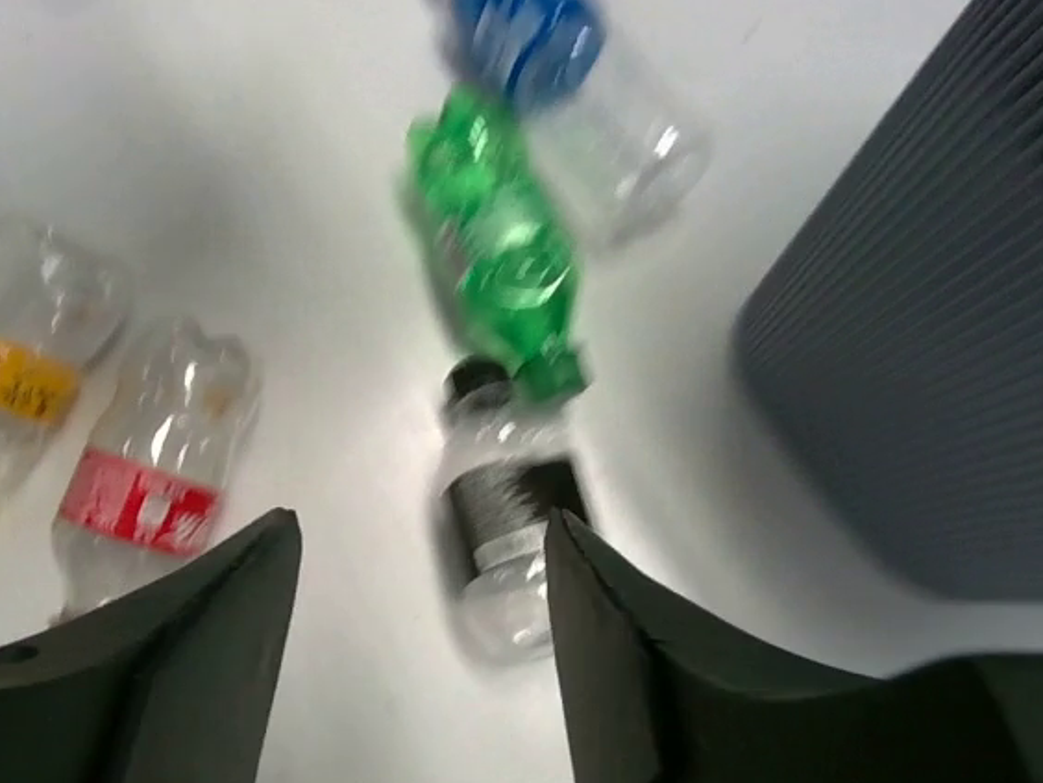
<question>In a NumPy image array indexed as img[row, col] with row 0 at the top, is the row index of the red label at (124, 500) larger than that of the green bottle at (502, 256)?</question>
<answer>yes</answer>
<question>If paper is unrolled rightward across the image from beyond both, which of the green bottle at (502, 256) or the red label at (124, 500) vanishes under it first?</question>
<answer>the red label</answer>
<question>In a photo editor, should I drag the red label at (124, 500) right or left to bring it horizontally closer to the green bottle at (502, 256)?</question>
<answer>right</answer>
